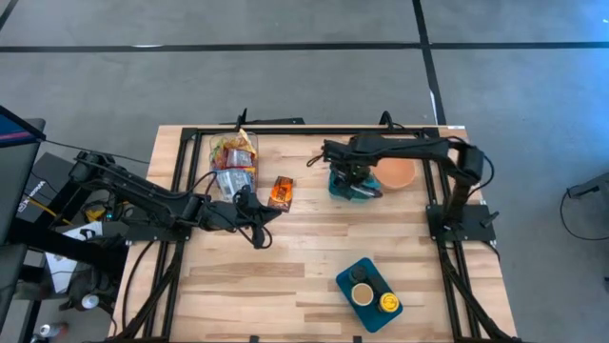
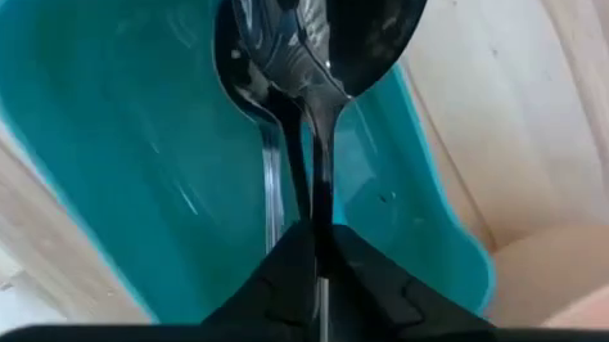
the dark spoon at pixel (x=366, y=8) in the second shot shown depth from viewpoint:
3.5 inches
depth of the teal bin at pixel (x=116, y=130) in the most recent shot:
5.7 inches
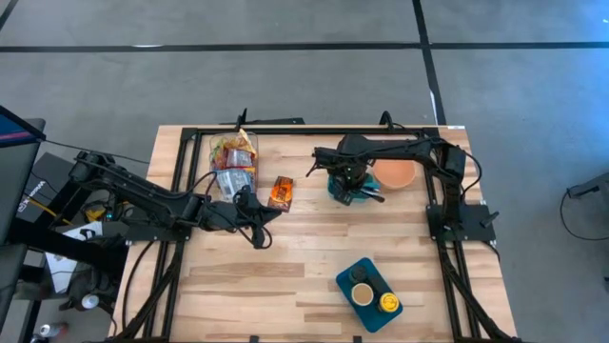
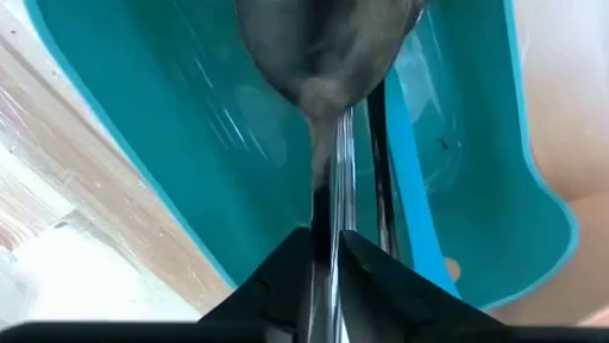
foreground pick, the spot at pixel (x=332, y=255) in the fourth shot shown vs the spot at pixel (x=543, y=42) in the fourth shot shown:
the spot at pixel (x=332, y=255) in the fourth shot shown
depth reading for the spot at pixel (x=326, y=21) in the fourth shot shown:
3.3 inches
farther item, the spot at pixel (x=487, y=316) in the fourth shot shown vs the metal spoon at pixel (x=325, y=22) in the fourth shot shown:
the metal spoon at pixel (x=325, y=22) in the fourth shot shown
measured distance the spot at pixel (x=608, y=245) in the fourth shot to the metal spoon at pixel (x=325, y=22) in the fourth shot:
4.7 inches
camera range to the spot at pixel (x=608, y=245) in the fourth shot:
5.1 inches
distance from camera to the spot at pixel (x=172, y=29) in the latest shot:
5.1 inches
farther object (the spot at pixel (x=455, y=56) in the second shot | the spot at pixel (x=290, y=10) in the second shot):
the spot at pixel (x=455, y=56) in the second shot
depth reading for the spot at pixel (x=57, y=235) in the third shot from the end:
6.9 inches
